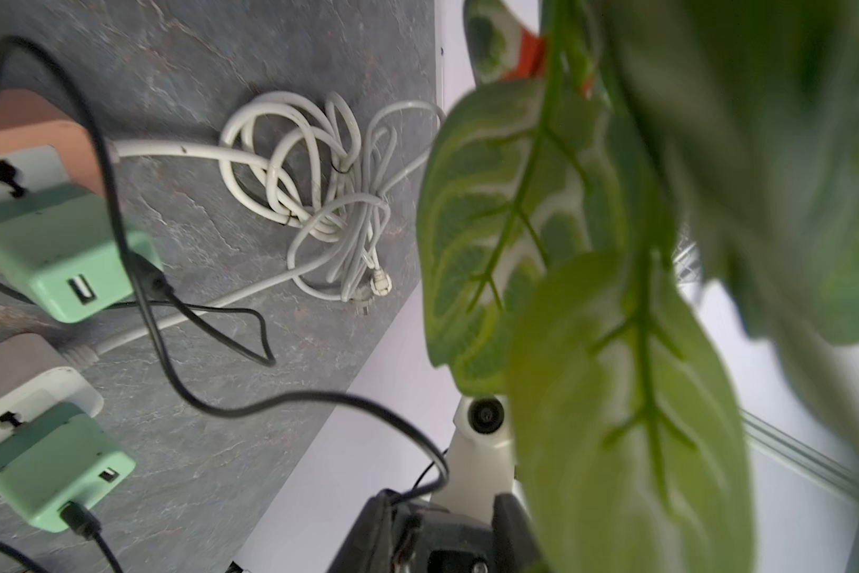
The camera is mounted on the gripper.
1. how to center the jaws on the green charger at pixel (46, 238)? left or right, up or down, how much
Left: 143 mm and up: 52 mm.
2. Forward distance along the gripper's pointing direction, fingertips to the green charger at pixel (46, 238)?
About 65 mm.
